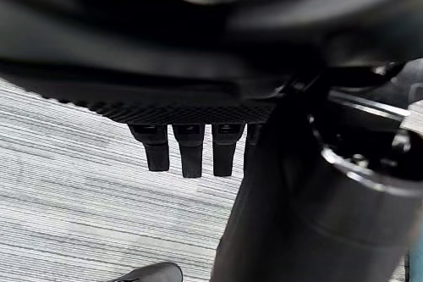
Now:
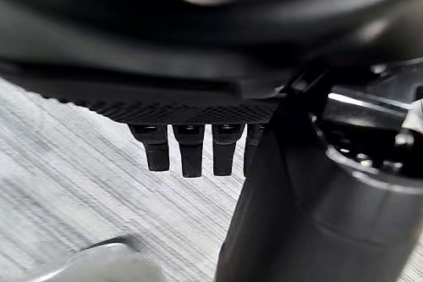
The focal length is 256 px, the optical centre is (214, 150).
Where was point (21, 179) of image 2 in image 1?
[124, 172]
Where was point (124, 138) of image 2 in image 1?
hidden
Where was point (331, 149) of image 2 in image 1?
on the gripper
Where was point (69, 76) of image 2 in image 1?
on the gripper
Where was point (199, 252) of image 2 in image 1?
hidden
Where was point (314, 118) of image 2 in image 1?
on the gripper
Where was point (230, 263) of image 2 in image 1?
on the gripper
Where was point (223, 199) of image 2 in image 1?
hidden
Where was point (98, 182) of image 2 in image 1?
hidden
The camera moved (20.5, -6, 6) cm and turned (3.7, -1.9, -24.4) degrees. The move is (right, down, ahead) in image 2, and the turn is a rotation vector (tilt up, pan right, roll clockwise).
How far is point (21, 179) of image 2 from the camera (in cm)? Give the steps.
In image 1: (124, 172)
Lens distortion: small
Without the rotation = (124, 172) rotated by (-3.7, 1.9, 24.4) degrees = (128, 151)
Shift in x = 128 - 21 = 107 px
Pixels from centre = 128 - 214 = -86 px
Depth = (focal length * move right - pixels from centre * move ahead) / shift = (256 * 20.5 - (-86) * 6) / 107 = (5248 - (-516)) / 107 = 5764 / 107 = 53.9 cm
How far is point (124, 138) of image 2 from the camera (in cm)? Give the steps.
In image 1: hidden, so can't triangulate
Depth: about 59.0 cm
